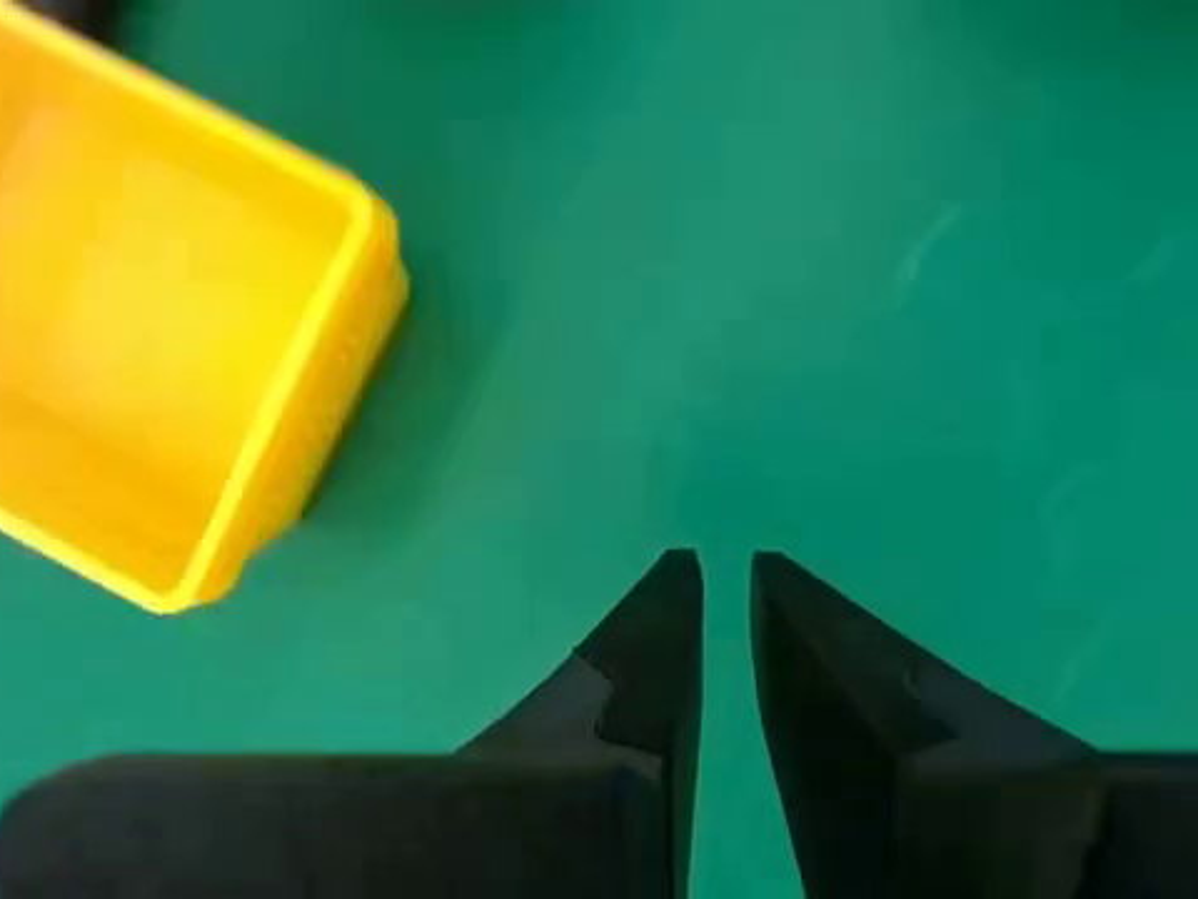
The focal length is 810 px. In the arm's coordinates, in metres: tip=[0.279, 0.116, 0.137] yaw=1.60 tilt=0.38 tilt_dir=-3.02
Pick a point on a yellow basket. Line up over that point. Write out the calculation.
Yellow basket: pixel (128, 283)
Spot straight below the gripper: (701, 533)
Offset right in the picture ≈ -0.178 m
Offset up in the picture ≈ 0.079 m
Picture right, in the arm's axes = (cos(yaw), sin(yaw)) = (cos(1.60), sin(1.60)) = (-0.029, 1.000)
Picture up, in the arm's axes = (-sin(yaw), cos(yaw)) = (-1.000, -0.029)
Move = offset right × picture right + offset up × picture up = -0.178 × (-0.029, 1.000) + 0.079 × (-1.000, -0.029) = (-0.074, -0.180) m
Target = tip + move = (0.279, 0.116) + (-0.074, -0.180) = (0.205, -0.064) m
Distance to move = √((-0.074)² + (-0.180)²) = 0.195 m
Lined up before the move (within 0.02 m)? 0.195 ≥ 0.02, so no
